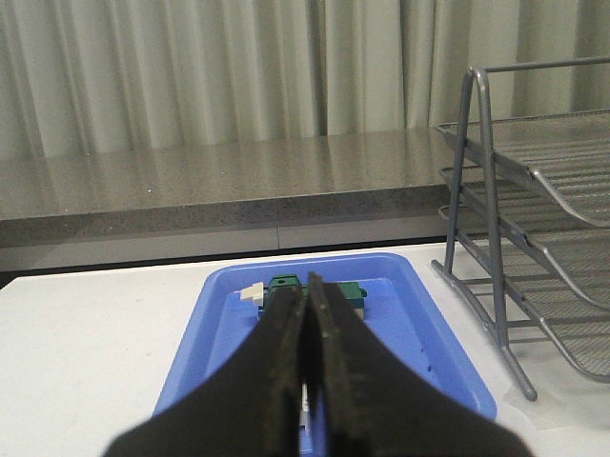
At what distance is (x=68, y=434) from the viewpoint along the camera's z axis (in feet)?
1.335

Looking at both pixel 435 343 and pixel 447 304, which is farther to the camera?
pixel 447 304

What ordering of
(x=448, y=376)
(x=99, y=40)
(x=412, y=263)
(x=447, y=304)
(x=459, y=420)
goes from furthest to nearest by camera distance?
(x=99, y=40) > (x=412, y=263) > (x=447, y=304) > (x=448, y=376) > (x=459, y=420)

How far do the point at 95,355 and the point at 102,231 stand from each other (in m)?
0.262

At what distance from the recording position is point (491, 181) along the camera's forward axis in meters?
0.430

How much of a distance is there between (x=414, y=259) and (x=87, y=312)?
45.5cm

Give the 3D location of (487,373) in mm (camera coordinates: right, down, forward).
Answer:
(168, 154, 437)

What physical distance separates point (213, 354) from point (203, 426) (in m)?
0.455

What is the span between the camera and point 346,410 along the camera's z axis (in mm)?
67

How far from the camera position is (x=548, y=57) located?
1231mm

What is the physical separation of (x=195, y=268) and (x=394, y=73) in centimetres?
77.1

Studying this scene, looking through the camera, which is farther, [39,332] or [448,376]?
[39,332]

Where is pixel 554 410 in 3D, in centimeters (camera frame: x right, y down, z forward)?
(20.3, 16.6, 38.5)

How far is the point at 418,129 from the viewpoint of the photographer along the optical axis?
123.6 centimetres

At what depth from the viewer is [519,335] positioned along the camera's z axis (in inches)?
19.10

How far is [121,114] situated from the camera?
1.275 metres

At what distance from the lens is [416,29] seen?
3.881 feet

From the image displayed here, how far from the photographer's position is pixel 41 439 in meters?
0.404

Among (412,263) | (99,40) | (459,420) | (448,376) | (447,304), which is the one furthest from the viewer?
(99,40)

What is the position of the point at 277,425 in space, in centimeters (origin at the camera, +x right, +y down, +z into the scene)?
(-0.4, 3.1, 6.6)

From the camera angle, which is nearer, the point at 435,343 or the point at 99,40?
the point at 435,343

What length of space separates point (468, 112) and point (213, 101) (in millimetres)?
858

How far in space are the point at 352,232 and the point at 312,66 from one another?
613 millimetres
